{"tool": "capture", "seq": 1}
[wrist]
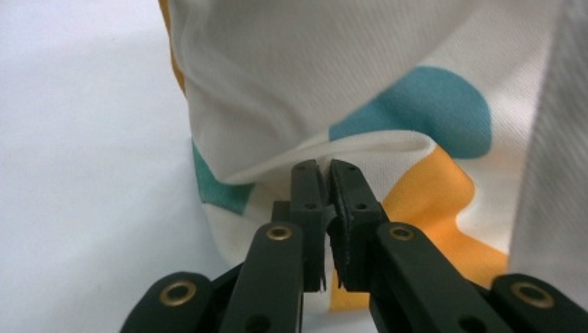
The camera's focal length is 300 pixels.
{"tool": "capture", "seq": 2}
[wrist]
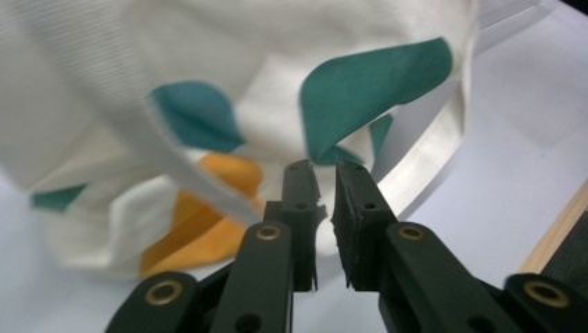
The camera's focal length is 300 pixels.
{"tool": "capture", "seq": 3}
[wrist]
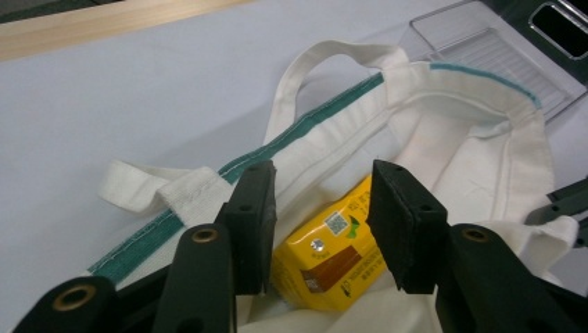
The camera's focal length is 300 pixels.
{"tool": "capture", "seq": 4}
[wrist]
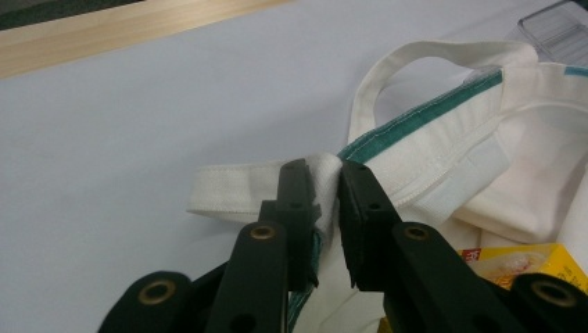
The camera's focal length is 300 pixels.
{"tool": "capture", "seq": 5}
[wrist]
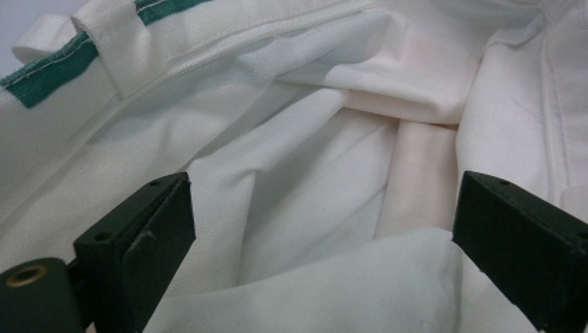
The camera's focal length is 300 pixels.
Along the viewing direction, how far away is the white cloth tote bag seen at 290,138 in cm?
16.0 centimeters

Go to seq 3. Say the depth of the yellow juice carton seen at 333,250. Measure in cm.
14.4 centimeters

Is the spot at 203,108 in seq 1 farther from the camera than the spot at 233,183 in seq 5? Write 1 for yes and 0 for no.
0

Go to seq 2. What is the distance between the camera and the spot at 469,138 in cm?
26.3 centimeters

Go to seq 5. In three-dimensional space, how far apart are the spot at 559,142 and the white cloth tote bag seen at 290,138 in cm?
14.4 centimeters

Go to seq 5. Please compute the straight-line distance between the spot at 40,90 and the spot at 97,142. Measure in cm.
2.8 centimeters

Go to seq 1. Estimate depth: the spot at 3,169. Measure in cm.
13.0 centimeters

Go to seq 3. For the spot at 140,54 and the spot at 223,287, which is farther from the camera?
the spot at 140,54

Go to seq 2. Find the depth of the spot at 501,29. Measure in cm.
37.3 centimeters

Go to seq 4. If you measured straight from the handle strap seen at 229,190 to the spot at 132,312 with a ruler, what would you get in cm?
9.3 centimeters

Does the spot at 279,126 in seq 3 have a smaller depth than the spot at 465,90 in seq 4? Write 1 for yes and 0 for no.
0

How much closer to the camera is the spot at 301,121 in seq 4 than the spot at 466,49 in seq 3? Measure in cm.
16.5 centimeters

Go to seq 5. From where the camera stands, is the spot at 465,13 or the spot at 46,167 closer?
the spot at 46,167

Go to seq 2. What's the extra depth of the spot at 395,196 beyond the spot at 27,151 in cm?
7.0 centimeters

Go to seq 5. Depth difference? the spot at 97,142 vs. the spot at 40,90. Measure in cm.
2.5 centimeters

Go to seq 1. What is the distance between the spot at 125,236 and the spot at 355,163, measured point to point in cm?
9.9 centimeters

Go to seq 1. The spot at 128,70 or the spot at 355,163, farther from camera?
the spot at 128,70

